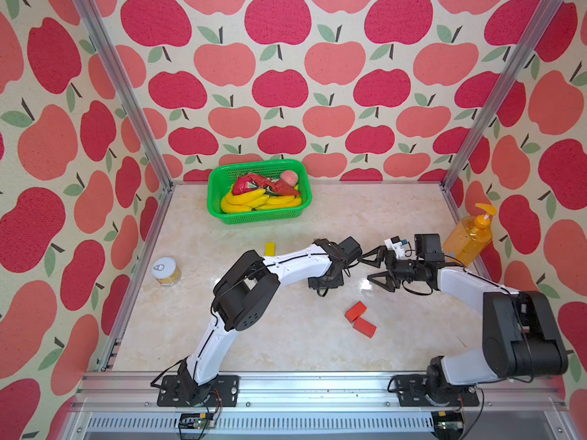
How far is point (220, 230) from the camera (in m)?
1.089
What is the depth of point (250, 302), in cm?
52.8
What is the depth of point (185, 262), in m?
1.004
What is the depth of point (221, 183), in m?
1.154
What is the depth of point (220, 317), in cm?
56.6
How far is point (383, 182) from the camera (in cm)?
128.1
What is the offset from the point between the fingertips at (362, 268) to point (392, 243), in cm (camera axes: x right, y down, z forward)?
8.8, -7.6, -0.1
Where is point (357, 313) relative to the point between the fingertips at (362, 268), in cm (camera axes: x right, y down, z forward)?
-1.8, 12.9, -1.1
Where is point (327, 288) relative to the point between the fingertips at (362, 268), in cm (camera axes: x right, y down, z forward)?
-11.5, 3.9, -7.1
